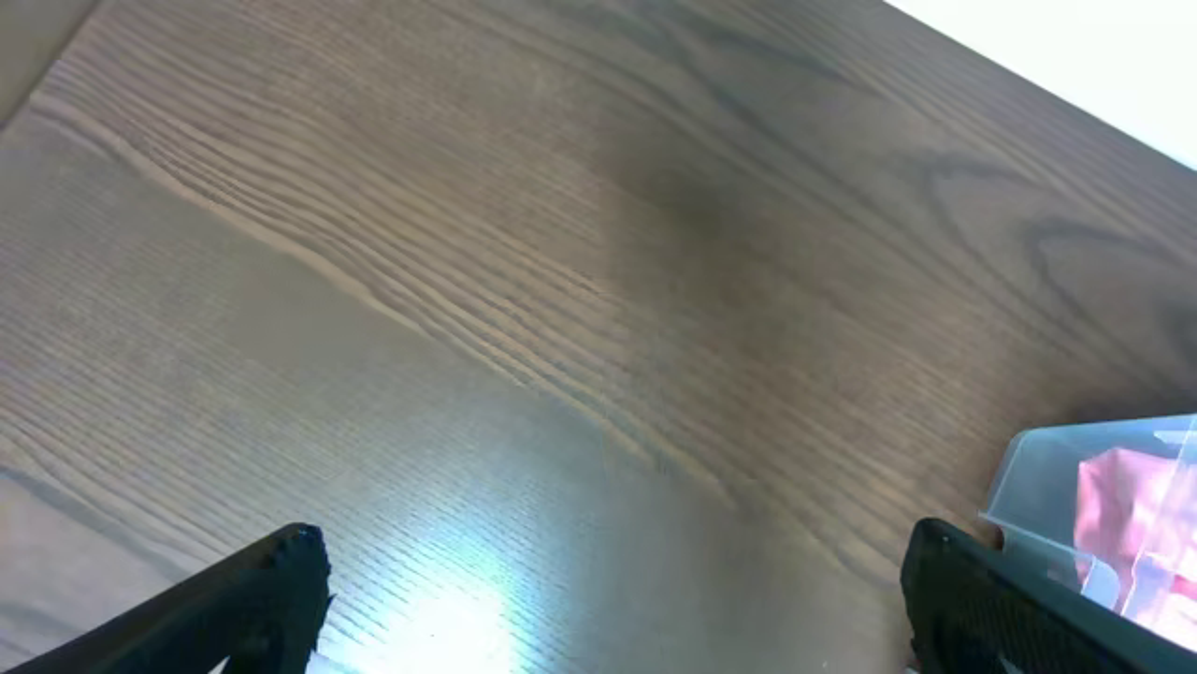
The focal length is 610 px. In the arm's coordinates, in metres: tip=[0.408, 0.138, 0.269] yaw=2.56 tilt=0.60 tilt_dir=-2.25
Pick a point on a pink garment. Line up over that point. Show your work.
Pink garment: pixel (1136, 487)
Spot straight below the gripper: (566, 457)
Gap right in the image ≈ 0.301 m
Gap up in the image ≈ -0.012 m
Image right, in the arm's axes = (cos(yaw), sin(yaw)) = (cos(2.56), sin(2.56)) = (-0.836, 0.549)
Image up, in the arm's axes = (-sin(yaw), cos(yaw)) = (-0.549, -0.836)
Move = gap right × image right + gap up × image up = 0.301 × (-0.836, 0.549) + (-0.012) × (-0.549, -0.836) = (-0.245, 0.175) m
New position = tip + move = (0.408, 0.138) + (-0.245, 0.175) = (0.163, 0.313) m
Distance to move = √((-0.245)² + 0.175²) = 0.301 m
Lined up before moving (within 0.02 m)? 0.301 ≥ 0.02, so no
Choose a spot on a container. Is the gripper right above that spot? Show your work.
Container: pixel (1128, 579)
Spot straight below the gripper: (566, 457)
Gap right in the image ≈ 0.286 m
Gap up in the image ≈ -0.057 m
Image right, in the arm's axes = (cos(yaw), sin(yaw)) = (cos(2.56), sin(2.56)) = (-0.836, 0.549)
Image up, in the arm's axes = (-sin(yaw), cos(yaw)) = (-0.549, -0.836)
Move = gap right × image right + gap up × image up = 0.286 × (-0.836, 0.549) + (-0.057) × (-0.549, -0.836) = (-0.208, 0.205) m
New position = tip + move = (0.408, 0.138) + (-0.208, 0.205) = (0.200, 0.343) m
Distance to move = √((-0.208)² + 0.205²) = 0.292 m
Lined up (within 0.02 m)? 0.292 ≥ 0.02, so no
